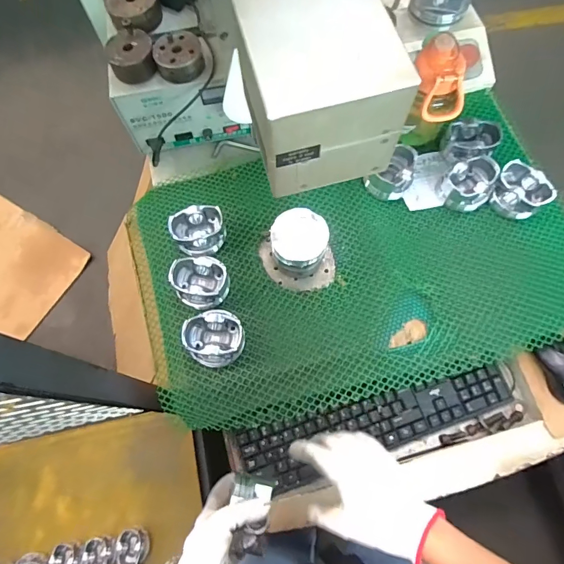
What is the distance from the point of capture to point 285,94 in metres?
0.239

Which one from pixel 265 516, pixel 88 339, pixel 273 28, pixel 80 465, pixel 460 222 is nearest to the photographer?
pixel 273 28

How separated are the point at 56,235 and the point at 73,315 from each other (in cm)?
32.0

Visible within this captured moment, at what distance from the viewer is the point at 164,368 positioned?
58.5 cm

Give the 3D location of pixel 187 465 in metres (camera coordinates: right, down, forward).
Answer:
(-0.242, 0.465, 1.010)

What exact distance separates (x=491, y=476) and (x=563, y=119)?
1.897 m

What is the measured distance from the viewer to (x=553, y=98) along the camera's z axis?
186.2 cm

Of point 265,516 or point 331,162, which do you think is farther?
point 265,516

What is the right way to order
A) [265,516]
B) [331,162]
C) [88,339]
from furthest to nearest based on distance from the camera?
[88,339]
[265,516]
[331,162]

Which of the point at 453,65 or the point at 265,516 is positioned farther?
the point at 453,65

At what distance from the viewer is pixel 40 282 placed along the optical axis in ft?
4.750

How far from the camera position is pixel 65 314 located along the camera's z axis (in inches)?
56.51

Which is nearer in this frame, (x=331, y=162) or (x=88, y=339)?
(x=331, y=162)

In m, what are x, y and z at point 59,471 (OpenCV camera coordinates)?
(-0.588, 0.500, 1.035)

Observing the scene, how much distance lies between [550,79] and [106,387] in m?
2.243

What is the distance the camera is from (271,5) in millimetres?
264

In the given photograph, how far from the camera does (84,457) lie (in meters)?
1.045

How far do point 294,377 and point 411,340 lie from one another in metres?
0.179

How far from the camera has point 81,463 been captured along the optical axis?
104.0 centimetres

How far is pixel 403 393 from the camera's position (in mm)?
636

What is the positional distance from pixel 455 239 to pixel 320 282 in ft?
0.748

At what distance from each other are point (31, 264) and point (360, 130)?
154.7 cm

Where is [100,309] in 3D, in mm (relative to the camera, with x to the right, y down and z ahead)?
(-728, 112, 1563)
